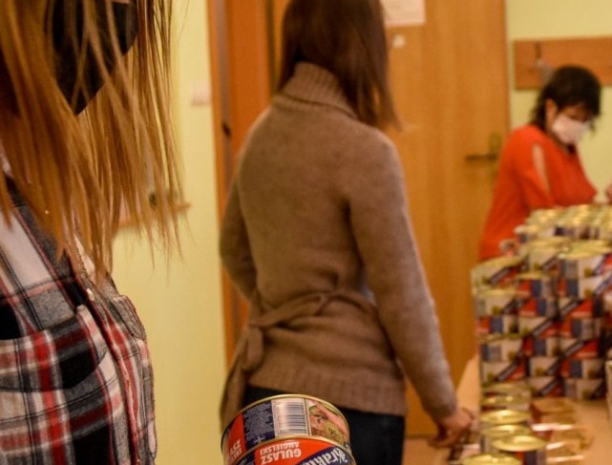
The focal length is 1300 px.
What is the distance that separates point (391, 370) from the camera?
2.63 meters

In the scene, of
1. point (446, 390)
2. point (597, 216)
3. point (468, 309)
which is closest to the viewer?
point (446, 390)

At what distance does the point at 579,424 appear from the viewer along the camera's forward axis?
2.56m

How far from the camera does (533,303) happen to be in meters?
2.90

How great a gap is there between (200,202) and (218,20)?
1709mm

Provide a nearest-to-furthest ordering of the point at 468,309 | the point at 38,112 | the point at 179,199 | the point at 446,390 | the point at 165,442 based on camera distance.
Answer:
the point at 38,112
the point at 179,199
the point at 446,390
the point at 165,442
the point at 468,309

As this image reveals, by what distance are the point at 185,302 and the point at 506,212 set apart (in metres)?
1.17

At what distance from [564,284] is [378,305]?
541 mm

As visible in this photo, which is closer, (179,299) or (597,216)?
(597,216)

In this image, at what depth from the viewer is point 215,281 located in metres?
4.89

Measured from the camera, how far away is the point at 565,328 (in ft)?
9.37

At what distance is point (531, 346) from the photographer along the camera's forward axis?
2896 millimetres

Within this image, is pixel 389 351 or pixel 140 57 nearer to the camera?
pixel 140 57

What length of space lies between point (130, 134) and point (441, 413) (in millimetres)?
1745

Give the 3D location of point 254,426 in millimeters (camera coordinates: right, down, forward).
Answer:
(-44, 166, 1123)

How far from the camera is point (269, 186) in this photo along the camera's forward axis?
254 centimetres

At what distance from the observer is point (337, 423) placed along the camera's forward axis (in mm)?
1165

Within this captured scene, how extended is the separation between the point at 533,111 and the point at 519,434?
2.66 metres

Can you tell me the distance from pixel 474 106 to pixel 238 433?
476 cm

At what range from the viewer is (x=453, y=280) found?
5.87m

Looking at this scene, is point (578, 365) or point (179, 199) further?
point (578, 365)

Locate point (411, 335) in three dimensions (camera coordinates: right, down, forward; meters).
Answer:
(0.21, 0.20, 2.54)

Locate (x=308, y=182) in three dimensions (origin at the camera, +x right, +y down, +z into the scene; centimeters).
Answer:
(1, -10, 250)
